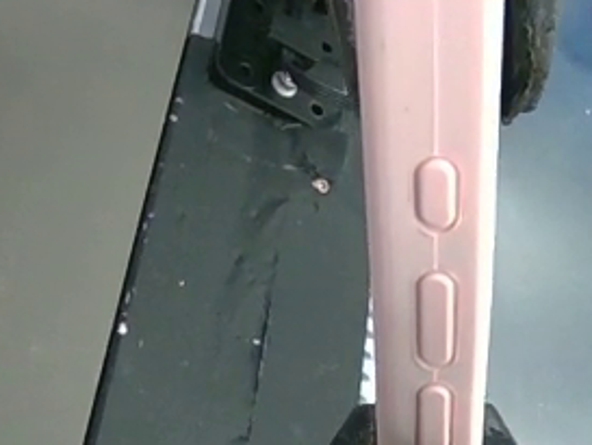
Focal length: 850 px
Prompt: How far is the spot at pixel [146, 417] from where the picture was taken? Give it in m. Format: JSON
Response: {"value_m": 0.331}

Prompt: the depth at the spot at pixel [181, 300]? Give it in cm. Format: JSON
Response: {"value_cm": 35.9}

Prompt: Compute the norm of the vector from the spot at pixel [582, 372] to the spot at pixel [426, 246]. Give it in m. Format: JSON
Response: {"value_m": 0.438}

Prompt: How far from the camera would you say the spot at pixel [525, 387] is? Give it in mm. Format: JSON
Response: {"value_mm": 453}

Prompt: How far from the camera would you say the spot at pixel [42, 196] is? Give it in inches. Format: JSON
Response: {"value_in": 13.6}

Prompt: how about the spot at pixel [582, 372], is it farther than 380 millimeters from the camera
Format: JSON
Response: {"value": true}

